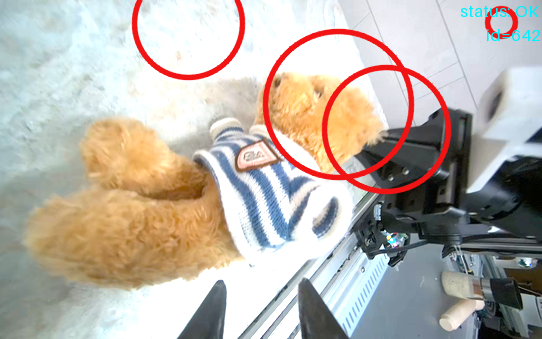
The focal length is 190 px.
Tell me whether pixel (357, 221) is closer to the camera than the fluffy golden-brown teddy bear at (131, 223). No
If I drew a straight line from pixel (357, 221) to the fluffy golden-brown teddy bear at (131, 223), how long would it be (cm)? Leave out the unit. 38.6
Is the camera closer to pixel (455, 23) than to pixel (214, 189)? No
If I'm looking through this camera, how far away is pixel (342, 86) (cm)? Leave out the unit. 18.3
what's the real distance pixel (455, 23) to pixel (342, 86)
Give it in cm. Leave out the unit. 54.8
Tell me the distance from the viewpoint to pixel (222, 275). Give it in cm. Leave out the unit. 21.9
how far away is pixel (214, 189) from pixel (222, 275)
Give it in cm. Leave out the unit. 12.5
